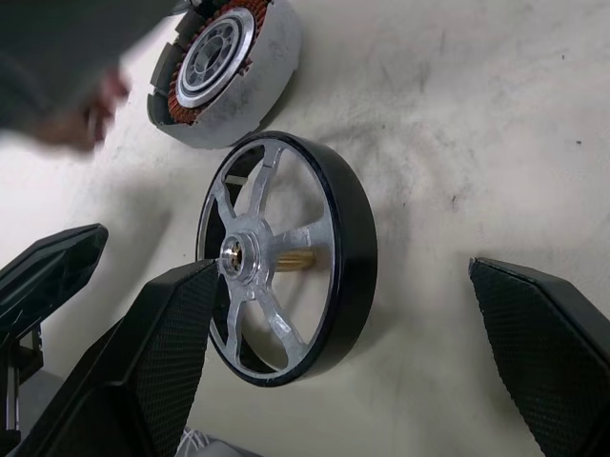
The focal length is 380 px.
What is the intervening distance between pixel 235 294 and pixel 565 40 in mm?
123

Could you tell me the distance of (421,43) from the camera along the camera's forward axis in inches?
5.34

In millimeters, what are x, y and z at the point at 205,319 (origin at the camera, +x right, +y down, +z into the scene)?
(-24, 21, 91)

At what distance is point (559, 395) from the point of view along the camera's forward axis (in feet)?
0.220

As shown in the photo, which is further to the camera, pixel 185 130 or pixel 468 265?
pixel 185 130

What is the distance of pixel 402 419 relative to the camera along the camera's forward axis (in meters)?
0.102

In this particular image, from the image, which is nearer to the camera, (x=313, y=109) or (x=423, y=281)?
(x=423, y=281)

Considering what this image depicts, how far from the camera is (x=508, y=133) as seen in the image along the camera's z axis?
4.25 inches

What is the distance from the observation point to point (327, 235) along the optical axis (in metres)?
0.099

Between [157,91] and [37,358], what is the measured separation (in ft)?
0.524

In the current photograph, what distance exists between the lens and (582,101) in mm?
98

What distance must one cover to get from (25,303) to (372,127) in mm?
181

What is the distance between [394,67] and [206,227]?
95 mm

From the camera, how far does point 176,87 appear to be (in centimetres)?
20.2

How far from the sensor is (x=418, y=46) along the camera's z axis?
0.136 metres

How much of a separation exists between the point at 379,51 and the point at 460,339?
4.38 inches

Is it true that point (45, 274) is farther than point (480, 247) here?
Yes

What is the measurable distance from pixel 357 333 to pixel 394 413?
0.024 meters

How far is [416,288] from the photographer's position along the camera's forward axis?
0.111 meters

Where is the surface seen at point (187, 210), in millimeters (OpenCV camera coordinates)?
(-63, -12, 201)

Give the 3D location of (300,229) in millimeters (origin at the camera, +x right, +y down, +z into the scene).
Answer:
(-1, -1, 107)
